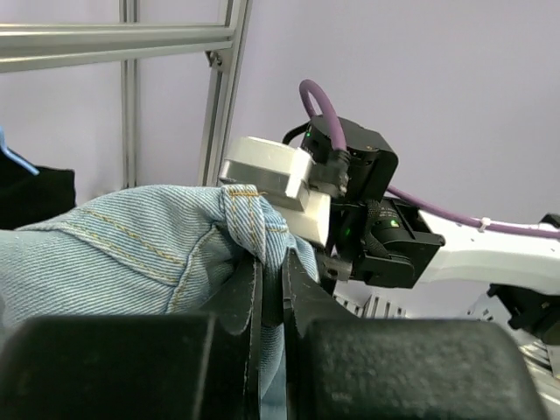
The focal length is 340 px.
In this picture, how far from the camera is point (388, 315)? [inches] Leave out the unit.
31.8
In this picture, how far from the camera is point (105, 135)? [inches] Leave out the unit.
32.8
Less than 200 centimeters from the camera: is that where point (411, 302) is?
yep
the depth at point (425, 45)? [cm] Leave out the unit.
50.8
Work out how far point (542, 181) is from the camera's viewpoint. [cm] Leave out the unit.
53.4
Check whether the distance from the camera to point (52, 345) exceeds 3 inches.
nope
